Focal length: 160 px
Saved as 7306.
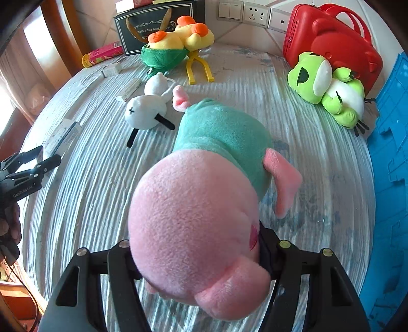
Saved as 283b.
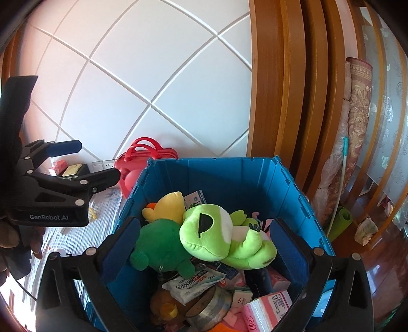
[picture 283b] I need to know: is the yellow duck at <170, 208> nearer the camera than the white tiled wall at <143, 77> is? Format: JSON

{"value": true}

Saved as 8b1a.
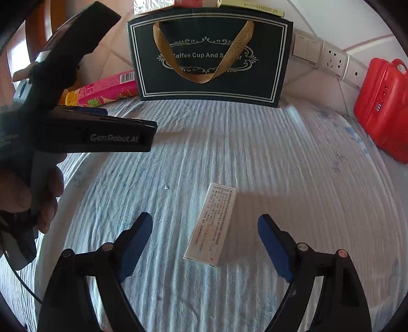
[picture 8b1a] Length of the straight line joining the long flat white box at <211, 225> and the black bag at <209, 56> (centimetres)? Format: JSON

{"value_cm": 23.7}

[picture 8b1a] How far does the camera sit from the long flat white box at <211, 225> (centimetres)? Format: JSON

{"value_cm": 13.1}

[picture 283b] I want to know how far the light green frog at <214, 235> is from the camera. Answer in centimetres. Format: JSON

{"value_cm": 24.2}

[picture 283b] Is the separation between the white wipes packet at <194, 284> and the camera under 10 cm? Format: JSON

{"value": false}

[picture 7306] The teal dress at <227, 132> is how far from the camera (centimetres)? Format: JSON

{"value_cm": 10.5}

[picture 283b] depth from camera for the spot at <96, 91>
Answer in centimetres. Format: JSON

{"value_cm": 53.2}

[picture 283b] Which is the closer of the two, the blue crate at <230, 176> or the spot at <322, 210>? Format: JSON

{"value": "blue crate at <230, 176>"}

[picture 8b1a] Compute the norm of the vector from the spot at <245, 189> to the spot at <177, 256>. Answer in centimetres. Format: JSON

{"value_cm": 9.1}

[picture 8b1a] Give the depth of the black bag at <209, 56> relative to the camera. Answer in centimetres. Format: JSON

{"value_cm": 19.7}

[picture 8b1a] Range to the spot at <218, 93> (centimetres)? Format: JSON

{"value_cm": 25.2}

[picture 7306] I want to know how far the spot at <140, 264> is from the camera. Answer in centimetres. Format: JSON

{"value_cm": 6.1}

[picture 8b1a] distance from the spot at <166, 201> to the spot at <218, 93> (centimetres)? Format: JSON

{"value_cm": 20.7}

